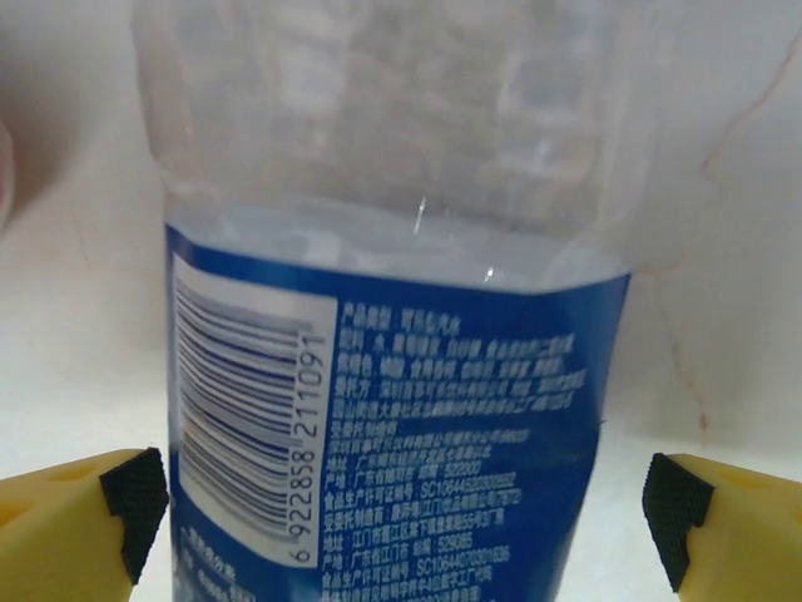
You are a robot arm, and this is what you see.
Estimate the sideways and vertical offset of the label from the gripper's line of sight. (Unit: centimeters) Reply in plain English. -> Translate 0.3 cm left and 3.5 cm up.
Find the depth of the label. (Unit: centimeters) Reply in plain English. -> Close to 5.4 cm.
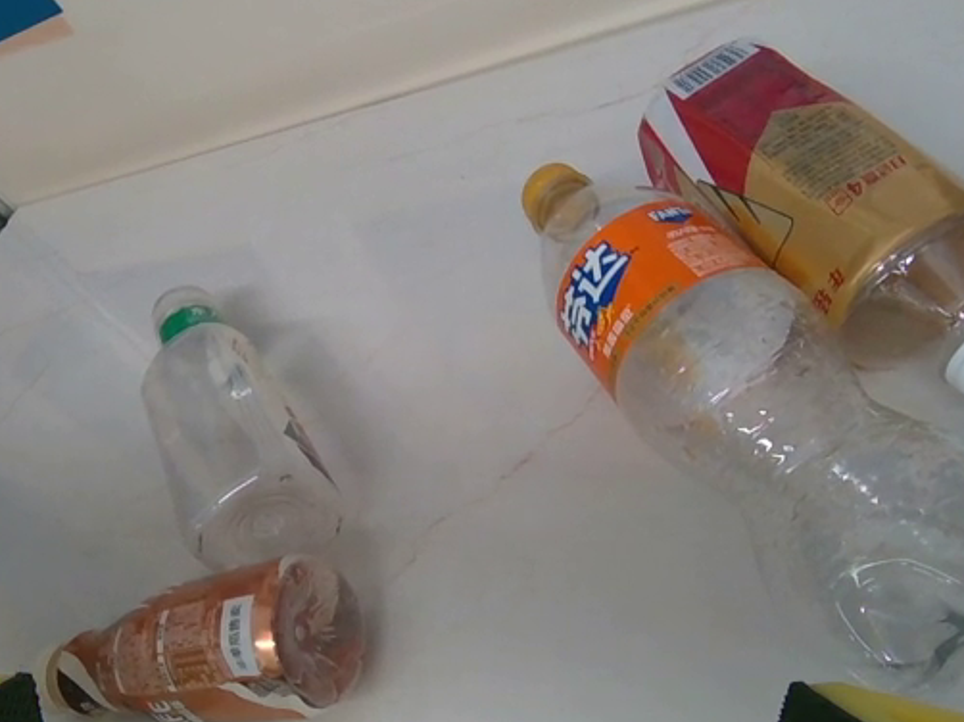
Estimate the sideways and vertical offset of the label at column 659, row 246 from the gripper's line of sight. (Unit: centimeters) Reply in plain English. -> Translate 8.7 cm right and 1.7 cm up.
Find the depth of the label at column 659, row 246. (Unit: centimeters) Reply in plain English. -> Close to 26.0 cm.
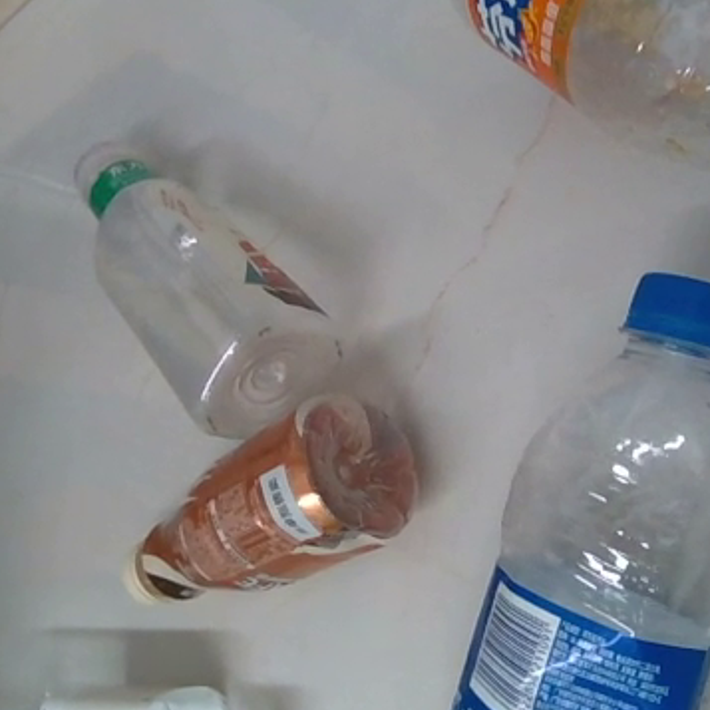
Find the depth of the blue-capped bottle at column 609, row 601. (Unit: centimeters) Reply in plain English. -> Close to 20.7 cm.
